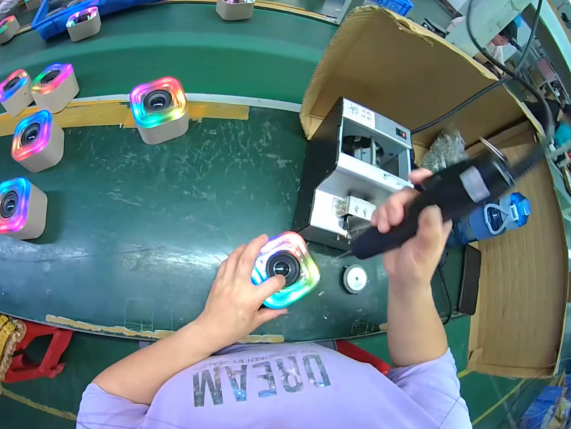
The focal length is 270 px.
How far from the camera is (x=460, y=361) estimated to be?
1.564 ft

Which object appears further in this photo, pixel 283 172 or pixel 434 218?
pixel 283 172

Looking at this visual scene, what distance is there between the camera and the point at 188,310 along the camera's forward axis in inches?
13.90

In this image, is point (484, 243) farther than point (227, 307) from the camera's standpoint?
Yes

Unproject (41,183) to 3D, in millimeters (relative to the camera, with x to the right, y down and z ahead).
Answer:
(-435, -68, 322)

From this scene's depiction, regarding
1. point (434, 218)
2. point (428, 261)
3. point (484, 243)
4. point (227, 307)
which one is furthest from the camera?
point (484, 243)

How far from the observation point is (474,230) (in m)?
0.446

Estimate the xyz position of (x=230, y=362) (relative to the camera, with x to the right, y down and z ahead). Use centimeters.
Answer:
(-6.4, 18.1, 28.1)

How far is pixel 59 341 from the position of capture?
641mm

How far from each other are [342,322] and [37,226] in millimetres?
557

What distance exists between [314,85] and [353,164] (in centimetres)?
15.1

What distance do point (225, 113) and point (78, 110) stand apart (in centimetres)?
30.5

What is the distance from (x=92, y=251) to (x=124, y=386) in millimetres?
214

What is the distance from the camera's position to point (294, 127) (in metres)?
0.486

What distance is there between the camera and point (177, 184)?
1.312ft

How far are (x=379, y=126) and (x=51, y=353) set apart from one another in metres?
1.241

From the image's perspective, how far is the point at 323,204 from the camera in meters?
0.368

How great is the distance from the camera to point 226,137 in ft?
1.460

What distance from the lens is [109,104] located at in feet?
1.310

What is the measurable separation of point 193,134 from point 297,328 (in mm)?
372

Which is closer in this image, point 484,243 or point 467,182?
point 467,182

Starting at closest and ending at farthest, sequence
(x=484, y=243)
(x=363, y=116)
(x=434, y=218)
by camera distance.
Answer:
(x=434, y=218)
(x=363, y=116)
(x=484, y=243)

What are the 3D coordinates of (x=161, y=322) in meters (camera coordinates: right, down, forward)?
(-0.180, 0.158, 0.334)
